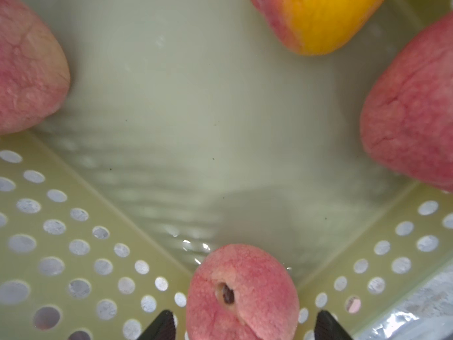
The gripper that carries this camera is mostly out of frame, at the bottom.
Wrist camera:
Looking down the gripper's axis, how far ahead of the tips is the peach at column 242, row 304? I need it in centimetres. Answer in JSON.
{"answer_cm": 1}
